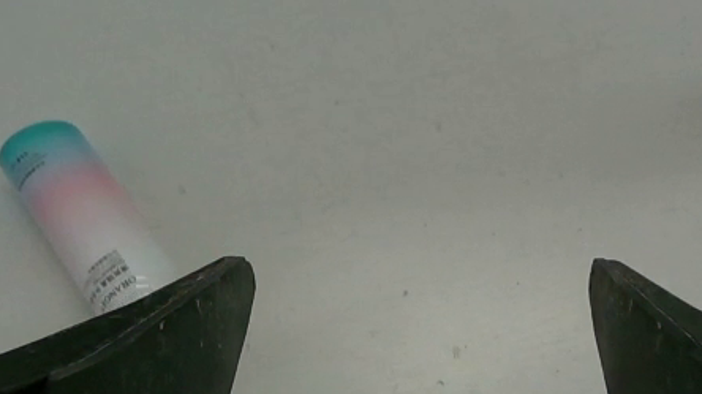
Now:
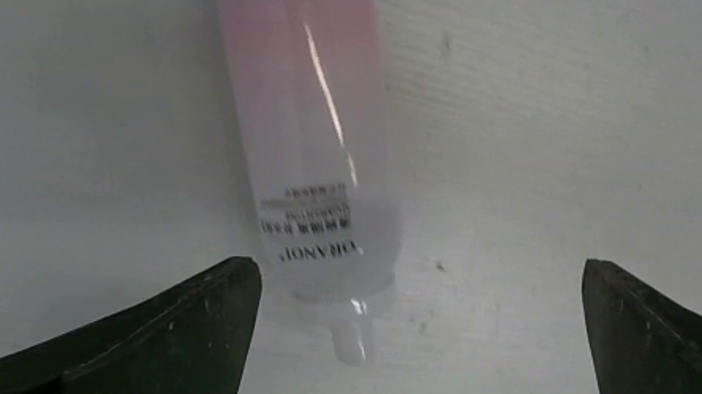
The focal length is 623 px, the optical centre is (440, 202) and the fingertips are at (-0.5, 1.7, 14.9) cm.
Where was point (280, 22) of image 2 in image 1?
[52, 199]
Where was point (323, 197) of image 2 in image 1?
[106, 261]
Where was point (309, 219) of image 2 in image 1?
[104, 276]
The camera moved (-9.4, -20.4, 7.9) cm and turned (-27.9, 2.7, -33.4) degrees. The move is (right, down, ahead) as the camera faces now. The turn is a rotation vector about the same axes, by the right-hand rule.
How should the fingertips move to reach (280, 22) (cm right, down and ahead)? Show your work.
Match in image 1: (52, 199)
Lens distortion: small
Corrected for the turn = (52, 199) rotated by (27.9, -2.7, 33.4) degrees = (97, -427)
Disparity in y = -427 - 22 = -449 px
Pixels from centre = -427 - 202 = -629 px
Depth = (focal length * move down - pixels from centre * move ahead) / disparity = (623 * (-20.4) - (-629) * 7.9) / (-449) = (-12709.2 - (-4969.1)) / (-449) = -7740.1 / (-449) = 17.2 cm
Right of the camera = (x - centre x) * depth / focal length = (280 - 440) * 17.2 / 623 = -4.4 cm
Down from the camera = (y - centre y) * depth / focal length = (22 - 202) * 17.2 / 623 = -5.0 cm
Offset = (right, down, depth) - fingertips = (-4.4, -5.0, 17.2) - (-0.5, 1.7, 14.9) = (-3.9, -6.7, 2.3) cm
Between the fingers? no
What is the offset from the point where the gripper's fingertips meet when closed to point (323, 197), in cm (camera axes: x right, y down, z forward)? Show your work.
Match in image 1: (106, 261)
Lens distortion: small
Corrected for the turn = (106, 261) rotated by (27.9, -2.7, 33.4) degrees = (135, -295)
Disparity in y = -295 - 197 = -492 px
Pixels from centre = -295 - 202 = -497 px
Depth = (focal length * move down - pixels from centre * move ahead) / disparity = (623 * (-20.4) - (-497) * 7.9) / (-492) = (-12709.2 - (-3926.3)) / (-492) = -8782.9 / (-492) = 17.9 cm
Right of the camera = (x - centre x) * depth / focal length = (323 - 440) * 17.9 / 623 = -3.4 cm
Down from the camera = (y - centre y) * depth / focal length = (197 - 202) * 17.9 / 623 = -0.1 cm
Offset = (right, down, depth) - fingertips = (-3.4, -0.1, 17.9) - (-0.5, 1.7, 14.9) = (-2.9, -1.8, 3.0) cm
Between the fingers? no
